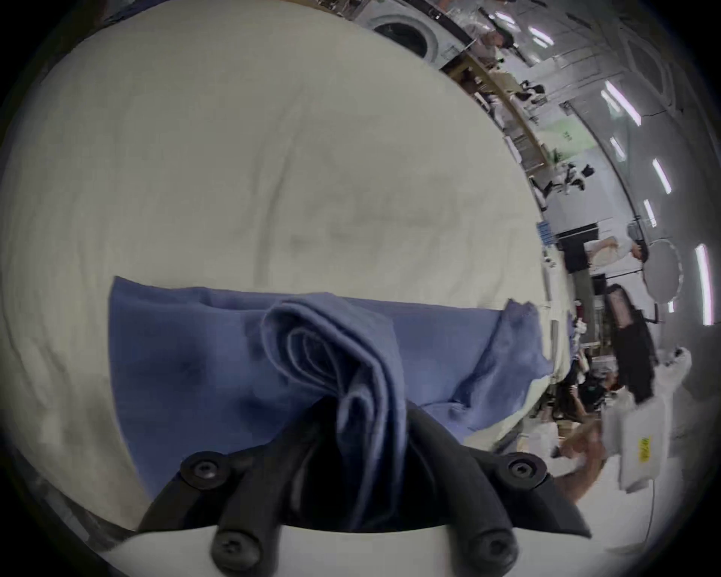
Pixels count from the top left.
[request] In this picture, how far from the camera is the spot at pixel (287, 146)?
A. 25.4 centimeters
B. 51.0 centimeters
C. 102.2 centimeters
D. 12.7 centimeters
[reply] D.
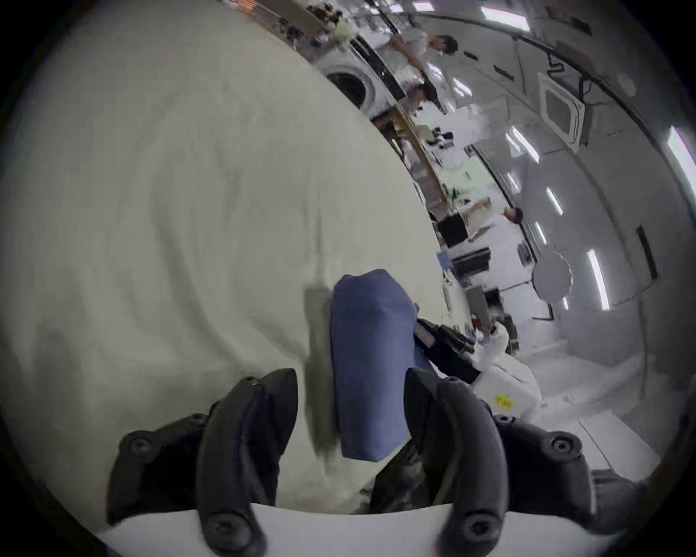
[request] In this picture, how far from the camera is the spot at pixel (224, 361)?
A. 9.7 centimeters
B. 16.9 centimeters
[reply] A.
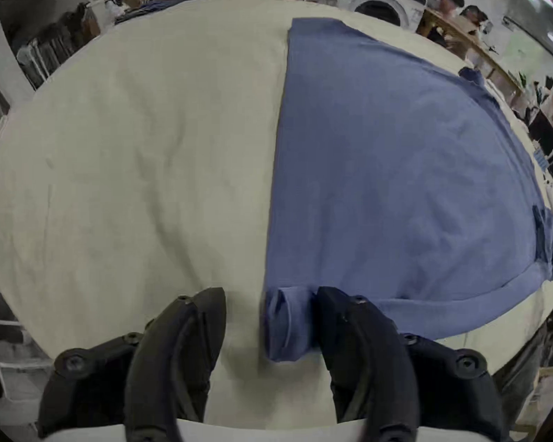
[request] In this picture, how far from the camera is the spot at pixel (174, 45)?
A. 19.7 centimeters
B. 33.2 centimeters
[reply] A.
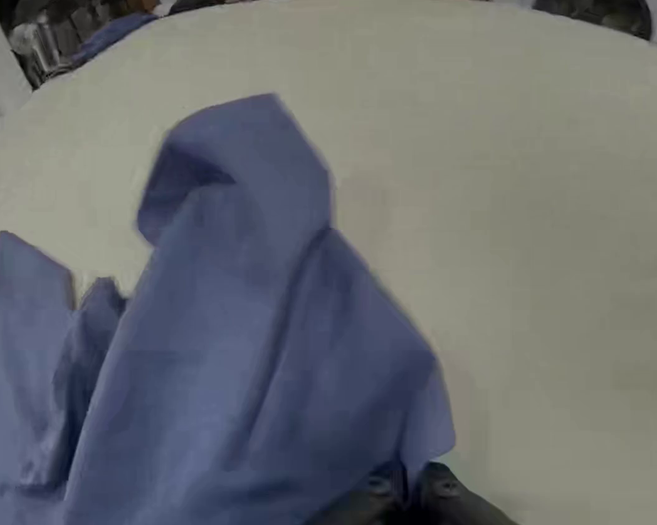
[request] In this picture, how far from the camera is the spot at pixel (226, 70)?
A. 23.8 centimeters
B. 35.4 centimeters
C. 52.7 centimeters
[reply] B.
